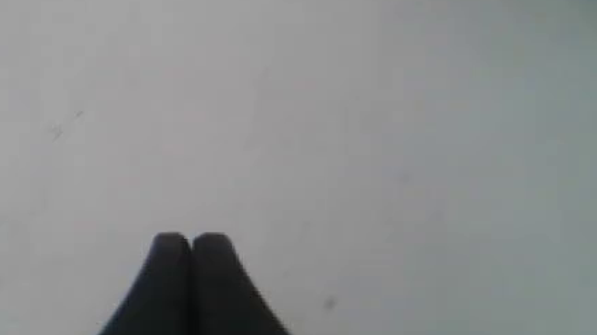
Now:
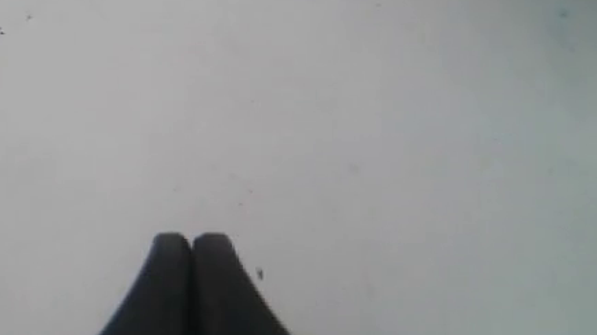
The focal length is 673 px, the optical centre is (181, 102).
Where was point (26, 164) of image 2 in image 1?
[107, 242]
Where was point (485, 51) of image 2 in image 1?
[523, 22]
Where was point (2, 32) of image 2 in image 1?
[61, 131]
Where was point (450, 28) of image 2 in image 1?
[482, 10]
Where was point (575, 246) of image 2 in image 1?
out of view
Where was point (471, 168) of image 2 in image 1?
[536, 138]
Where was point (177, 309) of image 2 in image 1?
on the gripper
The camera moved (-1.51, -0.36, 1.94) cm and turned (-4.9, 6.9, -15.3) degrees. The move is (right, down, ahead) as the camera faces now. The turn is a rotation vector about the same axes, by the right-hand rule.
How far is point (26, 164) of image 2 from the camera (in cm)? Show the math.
In image 1: (107, 242)
Lens distortion: small
Corrected for the turn = (107, 242) rotated by (4.9, -6.9, 15.3) degrees = (-2, 151)
Parallax in x = -2 - 26 = -28 px
Pixels from centre = -2 - 181 = -183 px
Depth = (focal length * move right - pixels from centre * move ahead) / parallax = (673 * (-1.51) - (-183) * 1.94) / (-28) = (-1016.23 - (-355.02)) / (-28) = -661.21 / (-28) = 23.6 cm
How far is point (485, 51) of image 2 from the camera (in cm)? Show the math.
In image 1: (523, 22)
Lens distortion: small
Corrected for the turn = (523, 22) rotated by (4.9, -6.9, 15.3) degrees = (445, 48)
Parallax in x = 445 - 485 = -40 px
Pixels from centre = 445 - 181 = 264 px
Depth = (focal length * move right - pixels from centre * move ahead) / parallax = (673 * (-1.51) - 264 * 1.94) / (-40) = (-1016.23 - 512.16) / (-40) = -1528.39 / (-40) = 38.2 cm
